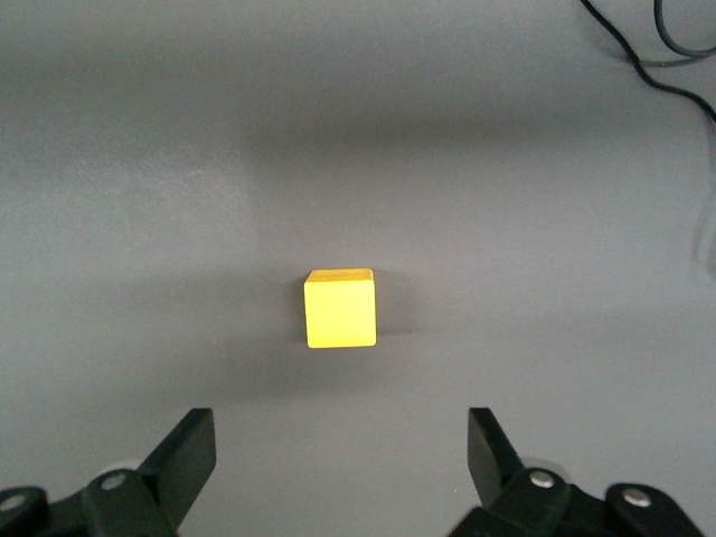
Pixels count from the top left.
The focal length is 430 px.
Operator: Say the depth of point [601, 267].
1. 66.3 cm 2. 35.9 cm 3. 122.5 cm
Robot: 2. 35.9 cm
Operator: which of point [179, 67] and point [681, 399] does the camera see from farther away
1. point [681, 399] 2. point [179, 67]
Robot: 1. point [681, 399]
Operator: Which has the larger distance to the camera, point [131, 496] or point [578, 205]?
1. point [578, 205] 2. point [131, 496]
Robot: 1. point [578, 205]
Operator: What's the straight distance from point [681, 399] over to point [589, 129]?
1. 25.3 cm 2. 45.5 cm
Robot: 1. 25.3 cm
